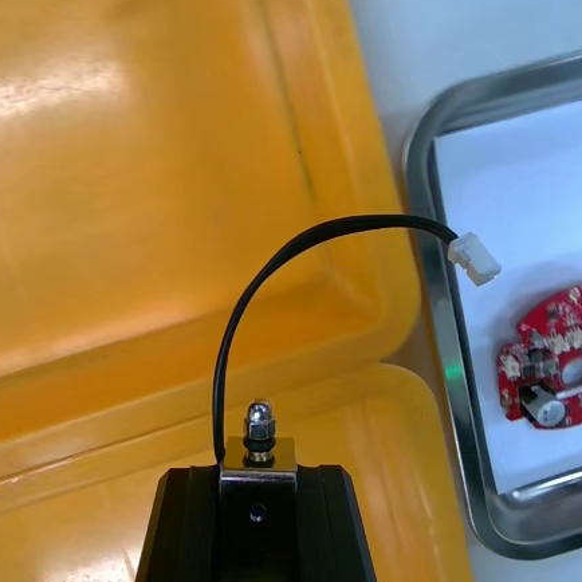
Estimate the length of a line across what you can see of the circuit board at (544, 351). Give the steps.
True size ≈ 6.9 cm
Endpoints: (544, 299), (544, 428)
Apparent size = 428 - 299 = 129 px
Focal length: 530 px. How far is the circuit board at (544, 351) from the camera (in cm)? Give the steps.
Distance = focal length × true size / apparent size = 530 × 6.9 / 129 = 28.3 cm
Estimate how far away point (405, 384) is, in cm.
21.9
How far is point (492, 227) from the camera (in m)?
0.279
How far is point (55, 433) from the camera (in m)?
0.208
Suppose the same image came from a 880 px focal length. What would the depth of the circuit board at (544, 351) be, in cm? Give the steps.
Distance = focal length × true size / apparent size = 880 × 6.9 / 129 = 47.1 cm
